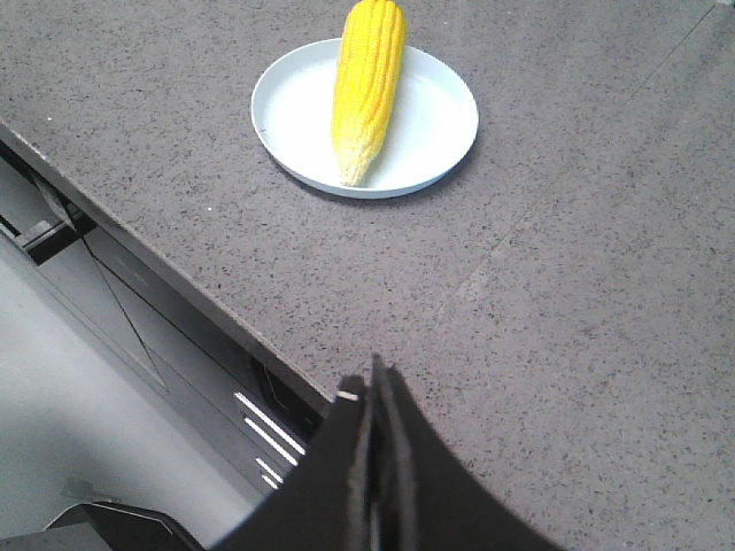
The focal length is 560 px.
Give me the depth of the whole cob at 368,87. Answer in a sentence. Looking through the camera, the whole cob at 368,87 is about 430 mm away.
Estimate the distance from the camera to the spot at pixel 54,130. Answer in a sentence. From where the picture was taken, the spot at pixel 54,130 is about 448 mm away.
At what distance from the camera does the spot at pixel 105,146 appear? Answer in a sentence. The image puts the spot at pixel 105,146 at a depth of 442 mm.
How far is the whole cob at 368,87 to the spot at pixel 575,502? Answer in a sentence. Going straight from the whole cob at 368,87 to the spot at pixel 575,502 covers 311 mm.
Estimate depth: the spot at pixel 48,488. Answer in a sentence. The image puts the spot at pixel 48,488 at a depth of 1052 mm.
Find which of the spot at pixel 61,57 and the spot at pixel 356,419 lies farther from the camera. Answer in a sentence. Out of the spot at pixel 61,57 and the spot at pixel 356,419, the one further from the camera is the spot at pixel 61,57.
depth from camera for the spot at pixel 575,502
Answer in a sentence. Along the camera's viewing axis, the spot at pixel 575,502 is 315 mm out.
